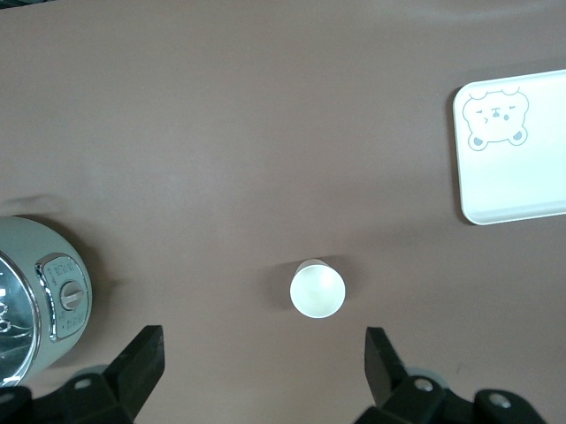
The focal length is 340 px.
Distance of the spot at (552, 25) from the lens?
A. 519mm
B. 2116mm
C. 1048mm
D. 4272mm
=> A.
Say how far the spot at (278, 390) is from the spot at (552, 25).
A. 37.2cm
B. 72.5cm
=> B.
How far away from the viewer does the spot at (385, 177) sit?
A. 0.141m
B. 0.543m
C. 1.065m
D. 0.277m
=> B.
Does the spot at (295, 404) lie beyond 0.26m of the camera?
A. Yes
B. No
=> A.
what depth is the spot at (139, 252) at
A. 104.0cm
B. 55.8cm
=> B.
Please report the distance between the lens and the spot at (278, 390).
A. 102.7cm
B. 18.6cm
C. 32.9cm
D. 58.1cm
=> D.
